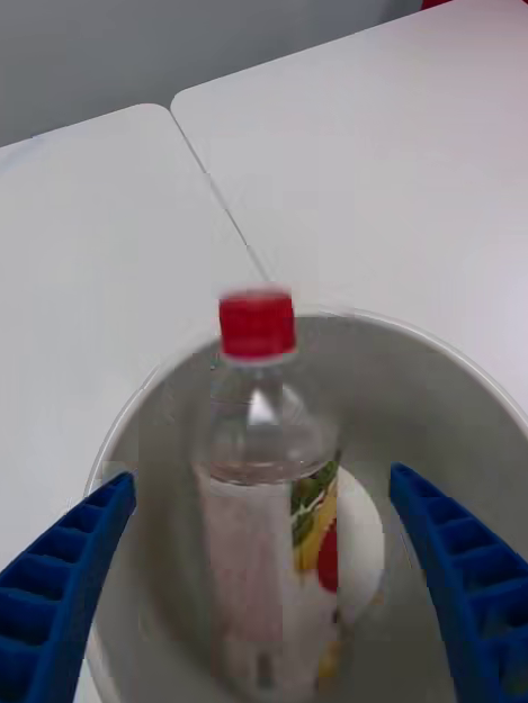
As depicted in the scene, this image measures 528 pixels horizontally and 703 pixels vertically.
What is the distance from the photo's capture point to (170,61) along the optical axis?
738mm

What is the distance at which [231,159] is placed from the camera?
580 mm

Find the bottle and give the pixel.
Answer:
(257, 444)

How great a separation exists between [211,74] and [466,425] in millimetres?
803

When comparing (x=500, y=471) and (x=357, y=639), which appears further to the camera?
(x=357, y=639)

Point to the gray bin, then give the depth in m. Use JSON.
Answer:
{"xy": [446, 363], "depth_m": 0.215}

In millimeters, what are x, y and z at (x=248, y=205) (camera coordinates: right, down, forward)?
(-19, -180, 547)

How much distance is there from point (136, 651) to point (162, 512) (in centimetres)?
6.9

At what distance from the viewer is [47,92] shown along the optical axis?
66.3cm

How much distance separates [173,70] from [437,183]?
49.7 centimetres

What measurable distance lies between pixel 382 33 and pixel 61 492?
794 millimetres

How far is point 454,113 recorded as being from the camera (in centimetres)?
61.8

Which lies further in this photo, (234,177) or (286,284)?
(234,177)

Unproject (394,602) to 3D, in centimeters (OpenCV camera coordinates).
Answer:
(9.3, 17.9, 31.1)

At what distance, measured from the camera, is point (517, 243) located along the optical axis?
519 millimetres

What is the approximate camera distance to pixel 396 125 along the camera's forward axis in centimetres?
60.9

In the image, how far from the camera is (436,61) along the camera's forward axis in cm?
66.8

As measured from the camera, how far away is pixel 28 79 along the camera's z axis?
0.633 metres
